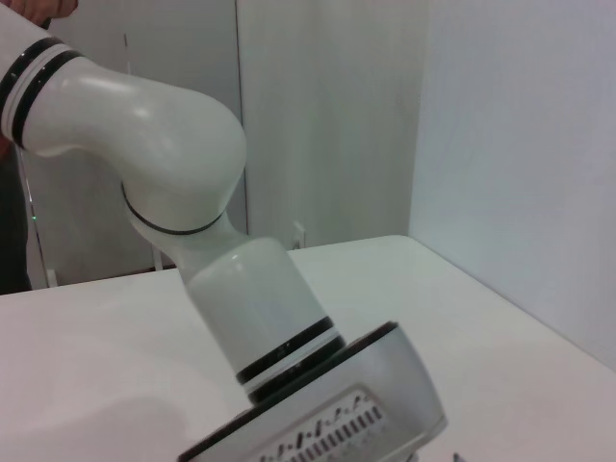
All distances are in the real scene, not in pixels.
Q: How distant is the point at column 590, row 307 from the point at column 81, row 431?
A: roughly 484 mm
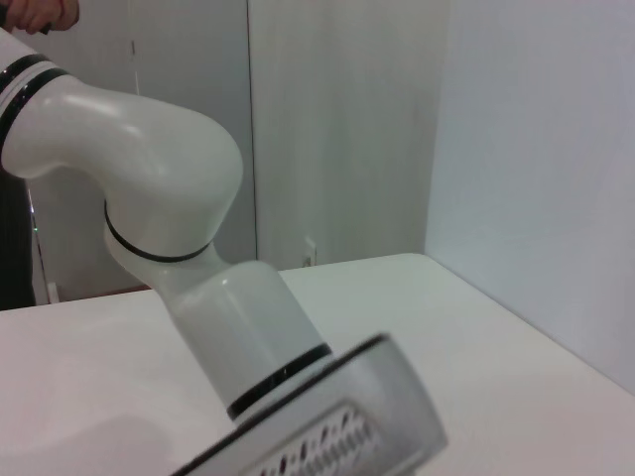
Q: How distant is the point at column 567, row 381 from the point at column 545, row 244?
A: roughly 145 mm
